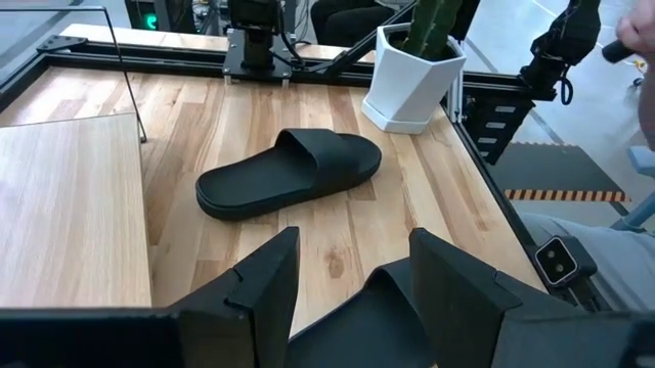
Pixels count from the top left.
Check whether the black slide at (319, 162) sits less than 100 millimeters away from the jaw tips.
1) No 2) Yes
1
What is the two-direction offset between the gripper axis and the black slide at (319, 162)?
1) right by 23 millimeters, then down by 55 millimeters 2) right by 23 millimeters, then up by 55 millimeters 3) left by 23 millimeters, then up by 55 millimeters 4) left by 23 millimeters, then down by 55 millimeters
4
